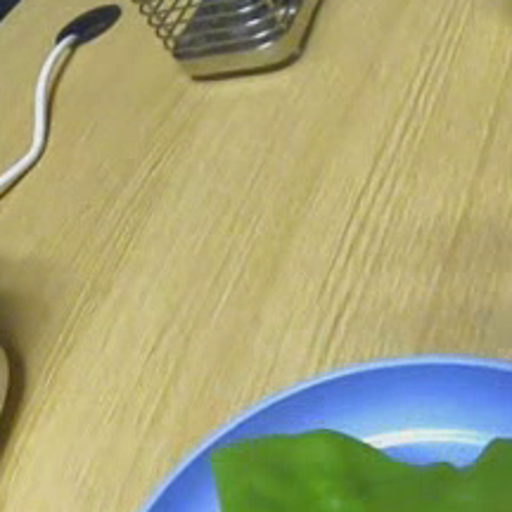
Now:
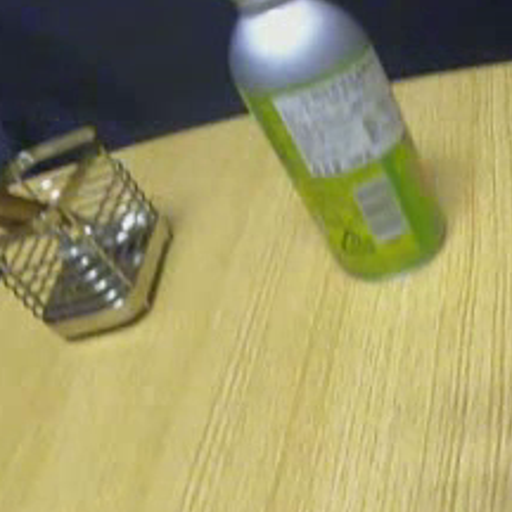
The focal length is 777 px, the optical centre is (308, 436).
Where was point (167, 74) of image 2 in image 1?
out of view
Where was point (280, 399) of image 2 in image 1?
[463, 162]
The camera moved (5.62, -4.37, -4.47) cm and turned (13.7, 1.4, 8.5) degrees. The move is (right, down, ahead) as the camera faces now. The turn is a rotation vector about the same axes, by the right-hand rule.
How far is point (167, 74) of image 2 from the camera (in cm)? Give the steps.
Match in image 1: out of view, so can't triangulate
Depth by eye ≈ 68.6 cm
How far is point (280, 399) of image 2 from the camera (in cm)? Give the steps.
Match in image 1: (463, 162)
Lens distortion: too large to triangulate
Depth by eye ≈ 37.6 cm
